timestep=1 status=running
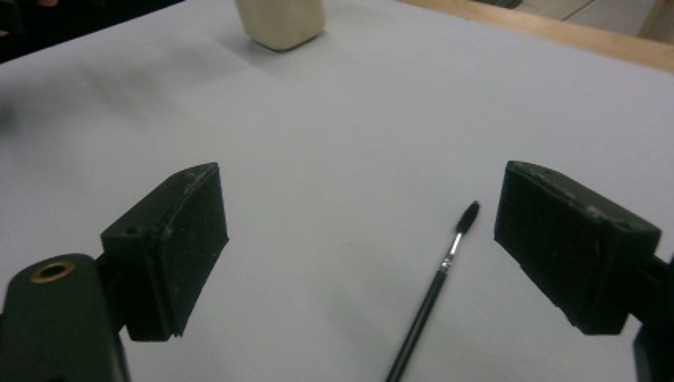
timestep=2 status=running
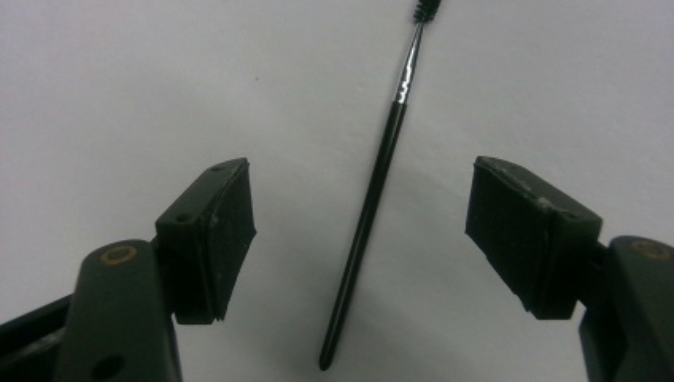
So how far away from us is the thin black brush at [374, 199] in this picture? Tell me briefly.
13.5cm, roughly.
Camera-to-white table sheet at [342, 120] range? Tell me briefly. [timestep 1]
Depth: 29.1cm.
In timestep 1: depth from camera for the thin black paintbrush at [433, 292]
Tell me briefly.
Approximately 17.8cm.
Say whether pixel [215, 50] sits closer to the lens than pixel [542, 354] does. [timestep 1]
No
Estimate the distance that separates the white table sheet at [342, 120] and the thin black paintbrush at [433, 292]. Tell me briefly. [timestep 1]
About 16.4cm, straight-line.
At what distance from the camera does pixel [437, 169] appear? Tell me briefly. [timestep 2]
13.4cm or so.
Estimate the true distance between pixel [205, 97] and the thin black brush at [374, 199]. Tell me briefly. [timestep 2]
7.8cm
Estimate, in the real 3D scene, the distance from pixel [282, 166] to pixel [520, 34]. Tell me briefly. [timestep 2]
About 10.2cm apart.
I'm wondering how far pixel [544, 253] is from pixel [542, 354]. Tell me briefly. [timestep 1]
Looks like 9.9cm.
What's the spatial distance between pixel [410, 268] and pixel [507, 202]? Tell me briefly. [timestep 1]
~10.3cm
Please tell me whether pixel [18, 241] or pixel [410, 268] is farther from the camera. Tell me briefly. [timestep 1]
Pixel [18, 241] is farther.
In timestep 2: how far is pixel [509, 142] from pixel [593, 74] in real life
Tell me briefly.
Estimated: 3.8cm.
